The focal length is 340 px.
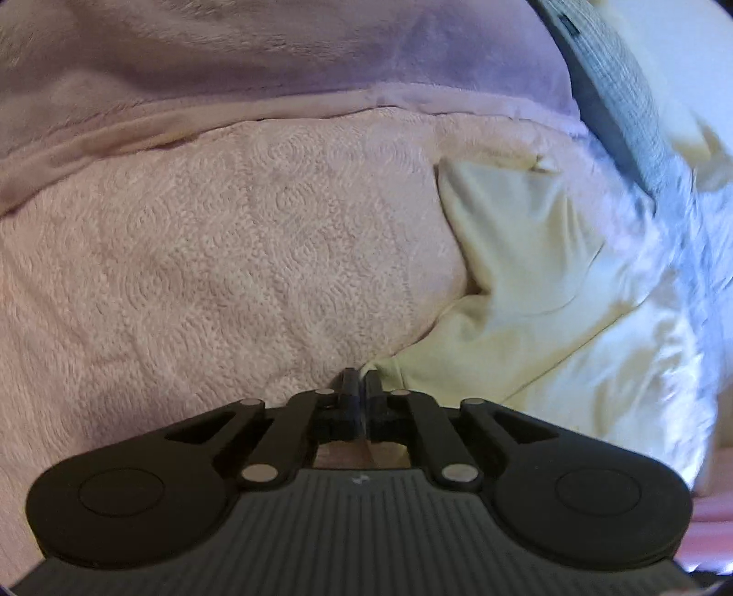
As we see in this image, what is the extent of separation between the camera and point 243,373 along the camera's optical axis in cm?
12.6

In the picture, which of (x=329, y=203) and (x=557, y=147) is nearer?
(x=329, y=203)

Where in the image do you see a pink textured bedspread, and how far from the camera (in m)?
(220, 257), 0.131 m

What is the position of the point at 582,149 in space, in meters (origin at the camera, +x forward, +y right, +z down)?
(0.334, 0.274, -0.192)

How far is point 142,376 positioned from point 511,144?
0.299m

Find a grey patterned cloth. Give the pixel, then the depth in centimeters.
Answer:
[614, 106], 30.6 centimeters

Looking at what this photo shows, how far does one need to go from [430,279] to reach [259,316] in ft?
0.293

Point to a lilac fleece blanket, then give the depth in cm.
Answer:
(275, 60), 14.0 cm

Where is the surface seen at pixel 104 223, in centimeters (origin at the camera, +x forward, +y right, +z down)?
(11.0, -10.7, -3.3)

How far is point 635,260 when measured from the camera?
0.338m

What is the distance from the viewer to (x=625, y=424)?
249 mm

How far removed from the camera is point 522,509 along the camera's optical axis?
0.048m

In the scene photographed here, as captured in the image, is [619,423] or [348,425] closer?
[348,425]

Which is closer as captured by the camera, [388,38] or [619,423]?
[388,38]

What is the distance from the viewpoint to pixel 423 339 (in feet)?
0.556

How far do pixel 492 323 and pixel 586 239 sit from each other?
0.175m

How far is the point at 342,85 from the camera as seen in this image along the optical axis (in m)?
0.174

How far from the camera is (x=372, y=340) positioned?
0.506 feet

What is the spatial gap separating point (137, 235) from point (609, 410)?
14.10 inches

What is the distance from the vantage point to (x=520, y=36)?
218 millimetres

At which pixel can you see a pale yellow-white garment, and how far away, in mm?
[541,284], 219 mm
